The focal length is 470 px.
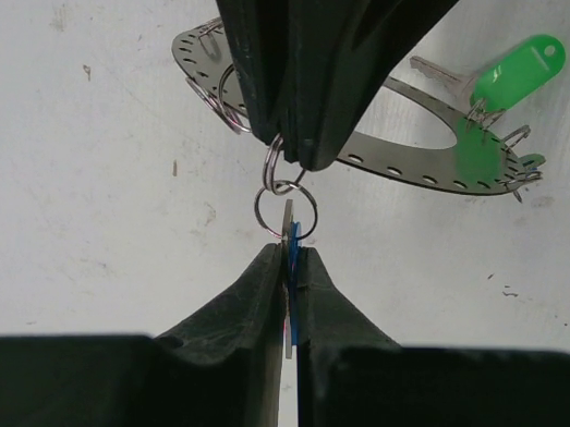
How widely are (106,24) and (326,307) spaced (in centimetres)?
29.7

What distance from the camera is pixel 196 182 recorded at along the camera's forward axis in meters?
0.339

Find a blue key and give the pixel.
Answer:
(294,267)

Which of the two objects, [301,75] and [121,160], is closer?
[301,75]

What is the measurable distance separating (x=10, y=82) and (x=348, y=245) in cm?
28.7

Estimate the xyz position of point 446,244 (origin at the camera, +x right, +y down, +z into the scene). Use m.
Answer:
(0.100, 0.019, 0.287)

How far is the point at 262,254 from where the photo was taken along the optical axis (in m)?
0.132

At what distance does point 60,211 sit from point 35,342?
0.404 m

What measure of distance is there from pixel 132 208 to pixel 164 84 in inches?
4.11

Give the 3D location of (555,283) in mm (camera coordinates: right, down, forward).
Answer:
(160, 42, 271)

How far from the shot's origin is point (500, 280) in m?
0.283

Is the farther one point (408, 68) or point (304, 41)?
point (408, 68)

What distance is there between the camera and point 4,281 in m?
0.465

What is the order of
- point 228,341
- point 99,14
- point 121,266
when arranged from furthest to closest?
1. point 121,266
2. point 99,14
3. point 228,341

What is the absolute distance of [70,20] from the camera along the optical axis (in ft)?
1.074

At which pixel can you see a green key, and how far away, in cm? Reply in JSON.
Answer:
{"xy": [520, 71], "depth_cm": 23.2}

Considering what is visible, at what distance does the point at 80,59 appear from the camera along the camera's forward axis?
33.7 centimetres

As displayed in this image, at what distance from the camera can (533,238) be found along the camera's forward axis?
0.266 metres

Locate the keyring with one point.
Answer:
[415, 161]

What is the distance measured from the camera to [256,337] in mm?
78
